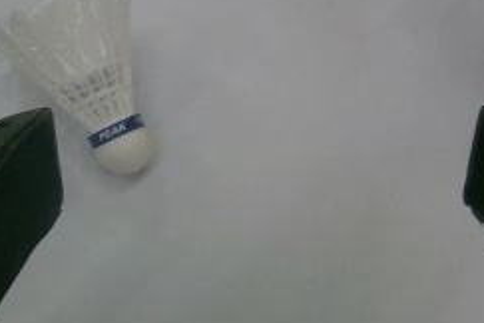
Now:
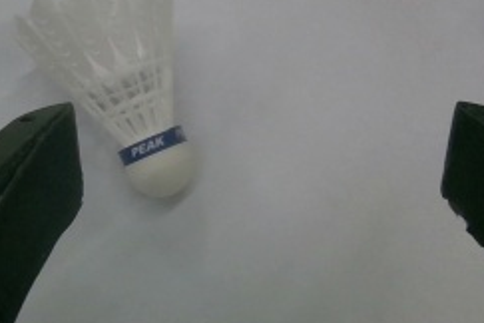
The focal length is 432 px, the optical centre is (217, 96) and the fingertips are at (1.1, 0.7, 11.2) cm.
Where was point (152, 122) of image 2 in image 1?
[115, 112]
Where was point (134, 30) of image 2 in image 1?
[97, 36]
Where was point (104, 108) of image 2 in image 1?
[74, 101]
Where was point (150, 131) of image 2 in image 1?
[114, 119]
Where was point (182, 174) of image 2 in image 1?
[142, 154]
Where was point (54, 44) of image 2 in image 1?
[30, 49]
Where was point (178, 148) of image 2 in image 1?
[138, 132]
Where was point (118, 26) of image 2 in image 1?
[83, 33]
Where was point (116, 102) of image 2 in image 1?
[84, 96]
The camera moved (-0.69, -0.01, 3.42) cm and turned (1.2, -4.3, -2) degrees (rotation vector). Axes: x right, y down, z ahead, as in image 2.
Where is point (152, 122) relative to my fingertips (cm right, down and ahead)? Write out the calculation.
Match in image 1: (115, 112)
Lens distortion: small
With the camera's turn undone = (115, 112) rotated by (-1.2, 4.3, 2) degrees = (148, 118)
Disparity in x = 148 - 152 = -4 px, too small to triangulate
Estimated depth ~ 15.6 cm
Right of the camera = (x - centre x) * depth / focal length = (152 - 217) * 15.6 / 432 = -2.3 cm
Down from the camera = (y - centre y) * depth / focal length = (122 - 96) * 15.6 / 432 = 0.9 cm
Offset = (right, down, depth) - fingertips = (-2.3, 0.9, 15.6) - (1.1, 0.7, 11.2) = (-3.4, 0.2, 4.4) cm
Between the fingers? no
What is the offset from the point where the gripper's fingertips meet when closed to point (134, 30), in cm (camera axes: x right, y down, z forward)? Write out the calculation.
Match in image 1: (97, 36)
Lens distortion: small, but the shift is too small to rely on once the turn is undone
Estimated depth ~ 15.2 cm
Right of the camera = (x - centre x) * depth / focal length = (134 - 217) * 15.2 / 432 = -2.9 cm
Down from the camera = (y - centre y) * depth / focal length = (30 - 96) * 15.2 / 432 = -2.3 cm
Offset = (right, down, depth) - fingertips = (-2.9, -2.3, 15.2) - (1.1, 0.7, 11.2) = (-4.0, -3.0, 4.0) cm
Between the fingers? no
